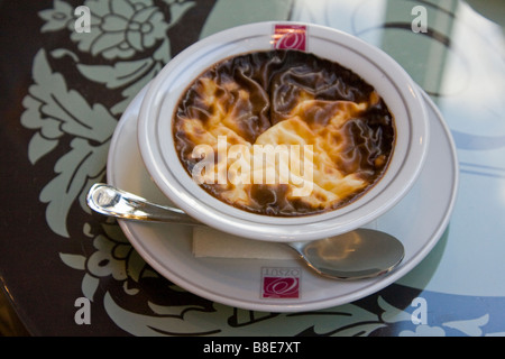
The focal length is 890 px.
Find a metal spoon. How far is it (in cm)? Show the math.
Location: (313, 252)
Edge pixels: (86, 199), (398, 261)
Apparent size = sqrt((398 - 86)**2 + (261 - 199)**2) = 318 px
Real size ~ 15.1 cm
Distance = focal length * real size / apparent size = 890 * 15.1 / 318 = 42.3 cm
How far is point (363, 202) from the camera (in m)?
0.406
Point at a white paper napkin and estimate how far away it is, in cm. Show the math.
Location: (240, 246)
Edge pixels: (193, 244), (375, 228)
Apparent size = sqrt((375 - 193)**2 + (244 - 228)**2) = 183 px
Real size ~ 8.7 cm
Distance = focal length * real size / apparent size = 890 * 8.7 / 183 = 42.3 cm
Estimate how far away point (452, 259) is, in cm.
43.8
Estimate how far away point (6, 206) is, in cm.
44.8
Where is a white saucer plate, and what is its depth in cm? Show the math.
Location: (262, 274)
Edge pixels: (130, 240), (447, 223)
Apparent size = sqrt((447 - 130)**2 + (240 - 223)**2) = 317 px
Real size ~ 15.1 cm
Distance = focal length * real size / apparent size = 890 * 15.1 / 317 = 42.4 cm
